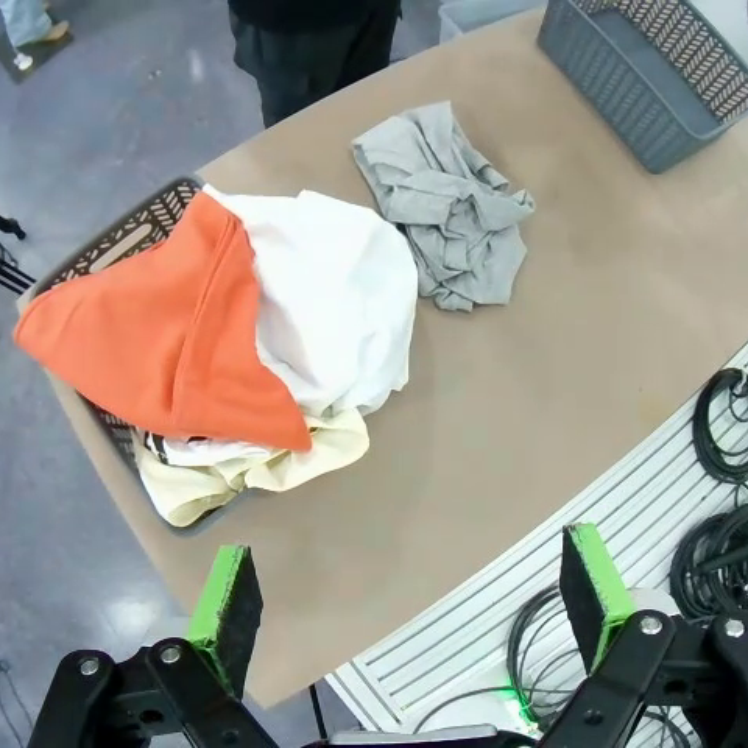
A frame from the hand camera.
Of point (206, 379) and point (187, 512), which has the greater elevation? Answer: Point (206, 379).
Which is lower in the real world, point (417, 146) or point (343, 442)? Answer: Point (417, 146).
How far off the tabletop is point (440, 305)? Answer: Approximately 0.0cm.
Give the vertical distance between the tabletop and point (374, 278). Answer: Approximately 12.4cm.
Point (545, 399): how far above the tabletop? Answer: Approximately 0.0cm.
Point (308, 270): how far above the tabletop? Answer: Approximately 14.9cm.
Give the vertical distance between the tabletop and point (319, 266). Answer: Approximately 14.8cm.
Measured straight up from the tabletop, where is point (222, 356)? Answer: Approximately 19.1cm.
